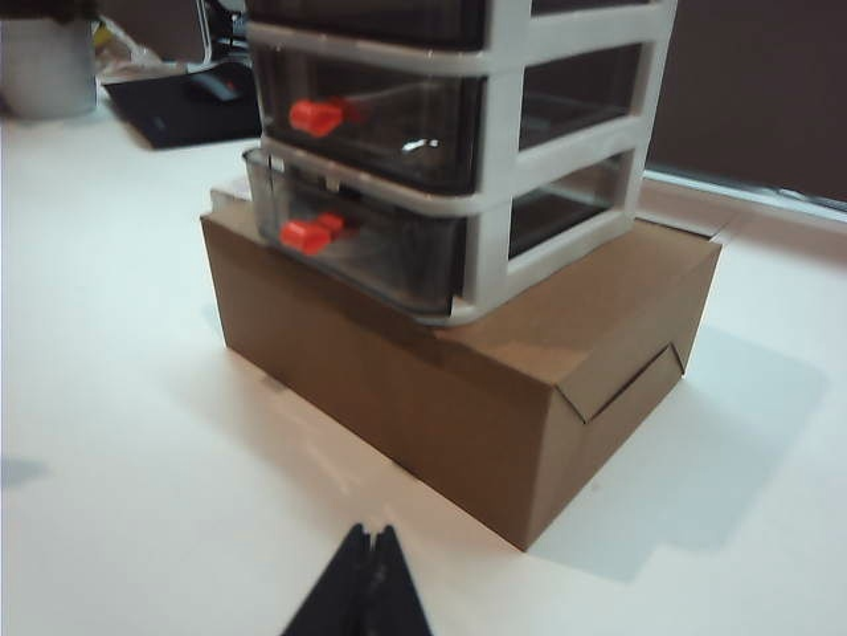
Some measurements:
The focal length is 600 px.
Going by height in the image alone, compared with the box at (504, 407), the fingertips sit lower.
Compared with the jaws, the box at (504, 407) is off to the right.
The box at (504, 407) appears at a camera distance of 0.23 m.
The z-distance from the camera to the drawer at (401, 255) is 0.23 m.
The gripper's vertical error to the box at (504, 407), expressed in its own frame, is 0.07 m down.
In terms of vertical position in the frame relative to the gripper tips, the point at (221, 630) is further down.
